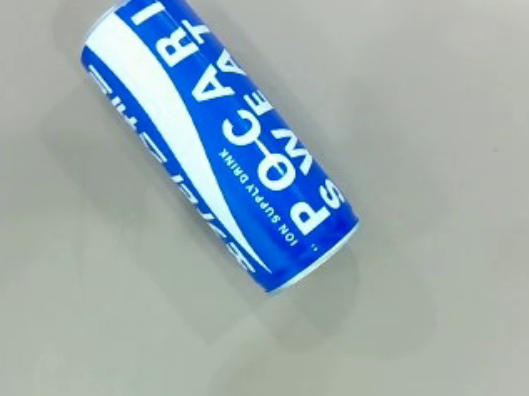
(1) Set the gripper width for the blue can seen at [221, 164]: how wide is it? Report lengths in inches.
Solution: 2.0
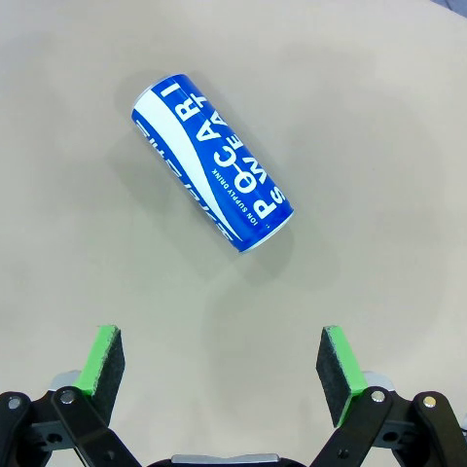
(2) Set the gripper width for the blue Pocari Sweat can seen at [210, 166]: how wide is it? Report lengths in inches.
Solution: 2.0
